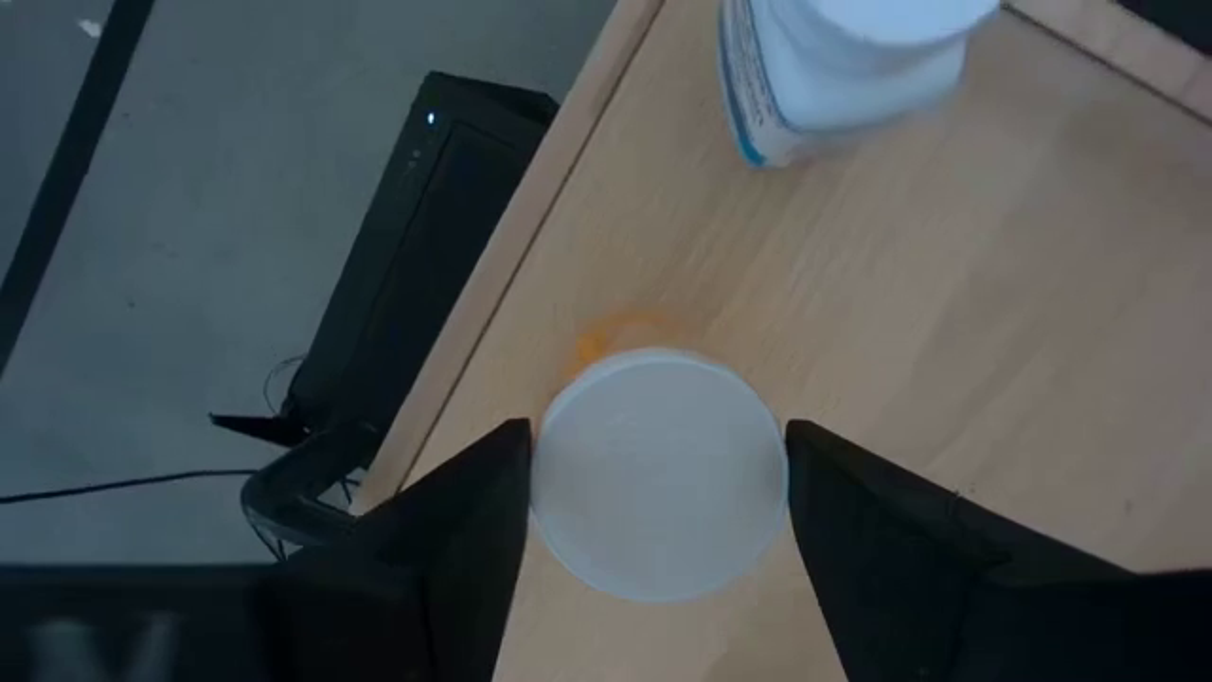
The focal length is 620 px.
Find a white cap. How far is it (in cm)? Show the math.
Pixel: (658, 474)
Opposite edges: (659, 349), (659, 601)
Span in the image = 601 - 349 = 252 px
Real span ≈ 4.4 cm
Distance from the camera = focal length · real span / span in the image = 620 · 4.4 / 252 = 10.8 cm
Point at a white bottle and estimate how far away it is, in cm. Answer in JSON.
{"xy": [836, 65], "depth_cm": 10.5}
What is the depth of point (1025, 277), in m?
0.172
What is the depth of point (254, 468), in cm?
125.4
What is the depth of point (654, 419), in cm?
10.1
